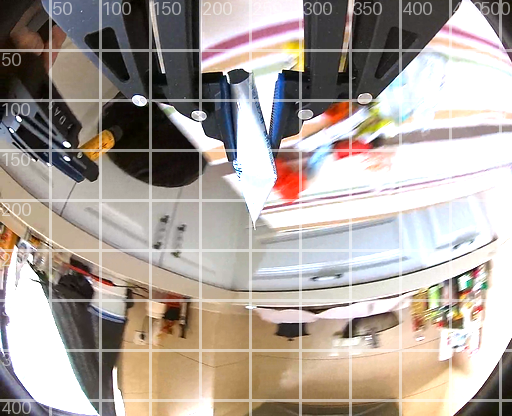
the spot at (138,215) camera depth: 513 millimeters.
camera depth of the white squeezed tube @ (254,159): 111 millimeters.
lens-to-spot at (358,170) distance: 285 millimeters.
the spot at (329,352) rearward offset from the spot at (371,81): 821 millimeters.
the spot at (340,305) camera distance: 605 millimeters.
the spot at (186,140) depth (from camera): 509 millimeters.
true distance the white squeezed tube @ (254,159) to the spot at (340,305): 721 millimeters.
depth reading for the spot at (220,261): 804 millimeters.
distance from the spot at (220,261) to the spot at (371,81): 830 millimeters.
